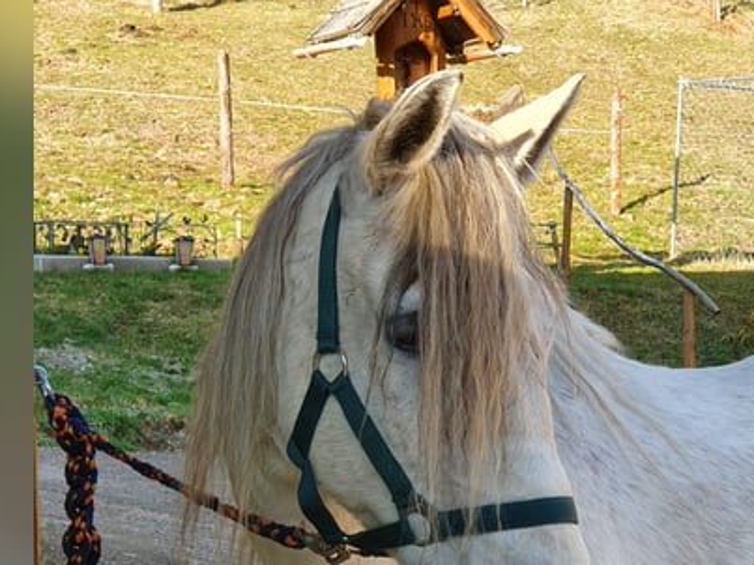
I need to know if the spot at pixel (429, 440) is closer than 1 meter to the camera. Yes or no? No.
I need to know if the braided lead rope located at (83, 511) is closer than 4 meters to the camera. Yes or no? Yes.
I need to know if the spot at pixel (577, 178) is closer than 1 meter to the camera. Yes or no? No.
I need to know if the spot at pixel (502, 260) is closer than 3.8 meters to the camera. Yes or no? Yes.
I need to know if the spot at pixel (623, 522) is closer than 1 meter to the camera. Yes or no? No.
how far away is the spot at pixel (502, 260) from the braided lead rope located at (83, 511)
Round it. 0.5 meters.
